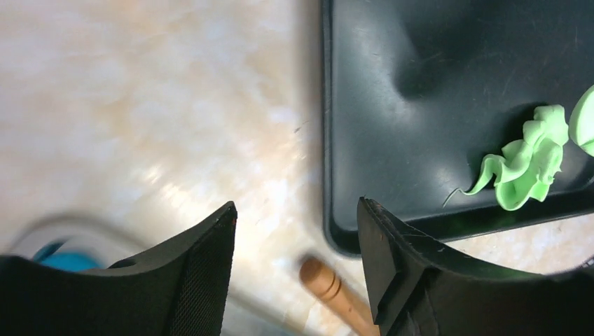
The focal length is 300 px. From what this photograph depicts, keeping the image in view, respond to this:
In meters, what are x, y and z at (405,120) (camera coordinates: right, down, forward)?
(0.087, -0.040, 0.254)

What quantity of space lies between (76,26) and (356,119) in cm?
19.4

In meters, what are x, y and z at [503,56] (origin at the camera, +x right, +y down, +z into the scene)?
(0.171, -0.095, 0.254)

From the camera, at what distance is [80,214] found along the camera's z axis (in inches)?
8.52

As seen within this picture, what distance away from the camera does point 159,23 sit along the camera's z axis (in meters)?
0.187

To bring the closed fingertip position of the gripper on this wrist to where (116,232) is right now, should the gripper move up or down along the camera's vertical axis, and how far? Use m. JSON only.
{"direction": "down", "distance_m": 0.029}

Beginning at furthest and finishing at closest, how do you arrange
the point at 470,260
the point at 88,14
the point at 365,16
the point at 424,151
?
the point at 424,151
the point at 365,16
the point at 88,14
the point at 470,260

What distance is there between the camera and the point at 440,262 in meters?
0.081

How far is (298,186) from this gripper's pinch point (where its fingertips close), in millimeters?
102

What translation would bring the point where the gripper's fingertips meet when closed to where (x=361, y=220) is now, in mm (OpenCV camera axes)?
(29, 6, -3)

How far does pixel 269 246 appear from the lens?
265 millimetres

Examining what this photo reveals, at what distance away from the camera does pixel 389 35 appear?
0.736 ft

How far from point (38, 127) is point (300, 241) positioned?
0.207 m

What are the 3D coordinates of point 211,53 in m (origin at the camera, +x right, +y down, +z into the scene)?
(-0.060, -0.076, 0.201)

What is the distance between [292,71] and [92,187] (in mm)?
164

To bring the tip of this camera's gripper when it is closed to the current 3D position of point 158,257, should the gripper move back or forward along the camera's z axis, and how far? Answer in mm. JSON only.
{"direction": "back", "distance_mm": 72}

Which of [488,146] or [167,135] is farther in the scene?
[488,146]

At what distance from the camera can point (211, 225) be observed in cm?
10.7

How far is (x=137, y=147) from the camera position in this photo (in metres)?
0.210

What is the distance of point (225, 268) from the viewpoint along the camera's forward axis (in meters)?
0.120

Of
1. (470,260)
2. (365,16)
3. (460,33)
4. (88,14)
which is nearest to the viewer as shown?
(470,260)

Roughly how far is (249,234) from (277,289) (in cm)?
6.8

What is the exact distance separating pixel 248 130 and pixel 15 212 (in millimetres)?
168

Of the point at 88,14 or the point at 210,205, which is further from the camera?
the point at 210,205

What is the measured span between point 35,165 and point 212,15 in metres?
0.154

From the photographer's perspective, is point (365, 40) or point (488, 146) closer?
point (365, 40)

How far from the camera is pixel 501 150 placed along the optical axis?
0.949 feet
